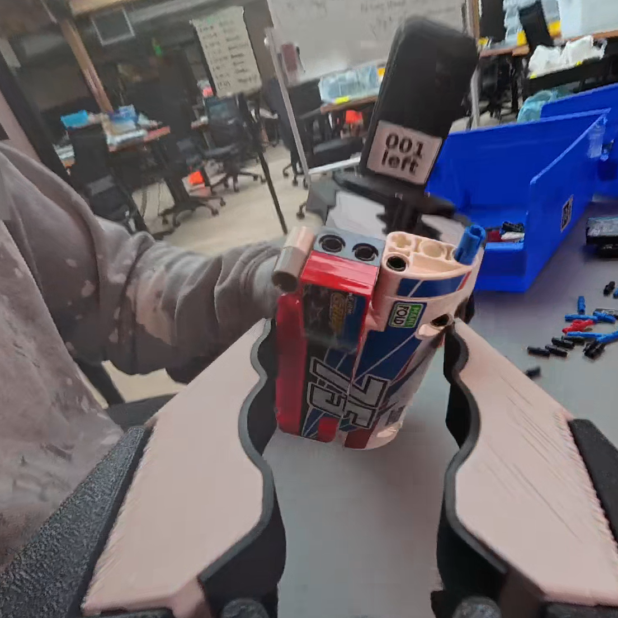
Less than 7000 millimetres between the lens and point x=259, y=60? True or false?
true
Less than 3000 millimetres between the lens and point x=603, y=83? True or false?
true
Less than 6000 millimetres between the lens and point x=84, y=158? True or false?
true
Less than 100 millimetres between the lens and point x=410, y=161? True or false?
false
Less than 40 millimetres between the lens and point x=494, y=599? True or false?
false
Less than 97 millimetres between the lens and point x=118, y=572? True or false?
true
